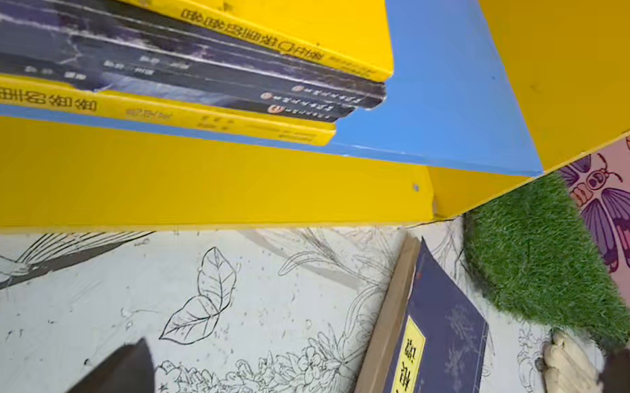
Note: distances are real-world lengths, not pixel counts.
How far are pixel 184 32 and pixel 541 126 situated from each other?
0.379 m

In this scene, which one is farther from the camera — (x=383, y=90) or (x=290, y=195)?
(x=290, y=195)

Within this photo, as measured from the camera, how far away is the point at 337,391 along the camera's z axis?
1.256ft

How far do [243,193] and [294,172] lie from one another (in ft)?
0.177

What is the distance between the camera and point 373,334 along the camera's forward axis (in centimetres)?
41.9

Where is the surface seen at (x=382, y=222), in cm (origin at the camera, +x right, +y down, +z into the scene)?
(6.9, 2.3, 46.7)

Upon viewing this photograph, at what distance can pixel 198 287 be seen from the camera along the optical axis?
0.345 m

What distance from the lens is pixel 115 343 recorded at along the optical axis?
0.308 meters

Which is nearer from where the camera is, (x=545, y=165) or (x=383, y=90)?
(x=383, y=90)

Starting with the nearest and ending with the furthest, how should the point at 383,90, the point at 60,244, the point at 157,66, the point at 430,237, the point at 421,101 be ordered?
the point at 157,66
the point at 383,90
the point at 60,244
the point at 421,101
the point at 430,237

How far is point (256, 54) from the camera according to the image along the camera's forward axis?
0.562ft

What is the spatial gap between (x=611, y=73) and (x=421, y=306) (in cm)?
26.4

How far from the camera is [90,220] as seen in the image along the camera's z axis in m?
0.312

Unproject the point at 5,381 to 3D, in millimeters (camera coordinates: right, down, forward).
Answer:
(-152, 84, 276)

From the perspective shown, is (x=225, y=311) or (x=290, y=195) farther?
(x=290, y=195)

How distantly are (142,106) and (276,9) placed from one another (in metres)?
0.063

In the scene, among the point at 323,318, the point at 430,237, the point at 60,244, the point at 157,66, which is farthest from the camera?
the point at 430,237

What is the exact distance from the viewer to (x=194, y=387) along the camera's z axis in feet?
1.064

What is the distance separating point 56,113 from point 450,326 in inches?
15.49

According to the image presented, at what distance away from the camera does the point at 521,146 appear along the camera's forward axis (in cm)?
41.0

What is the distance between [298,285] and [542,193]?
37.7 cm

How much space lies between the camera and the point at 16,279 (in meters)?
0.291

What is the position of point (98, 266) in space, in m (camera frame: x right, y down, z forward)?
(-0.129, 0.036, 0.315)
